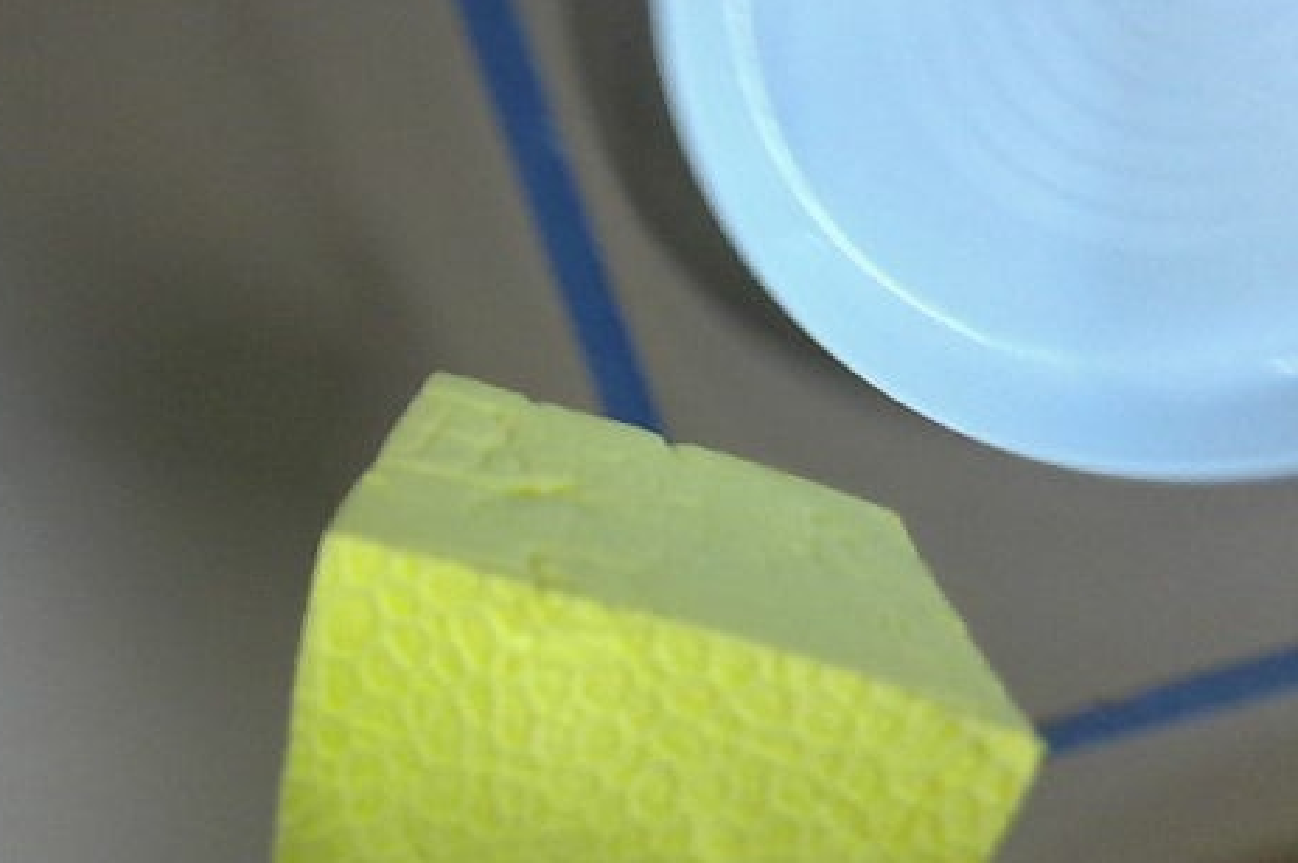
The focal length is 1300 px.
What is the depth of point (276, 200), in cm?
24.1
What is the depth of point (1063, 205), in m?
0.224
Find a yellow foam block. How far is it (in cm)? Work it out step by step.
Position in the image: (660, 757)
Edge pixels: (295, 707), (1006, 825)
Span in pixels = √((1006 − 295)² + (825 − 707)²) = 721 px
True span ≈ 6.4 cm
Distance = focal length × true span ÷ span in pixels = 1300 × 6.4 ÷ 721 = 11.5 cm
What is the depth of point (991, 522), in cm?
24.8
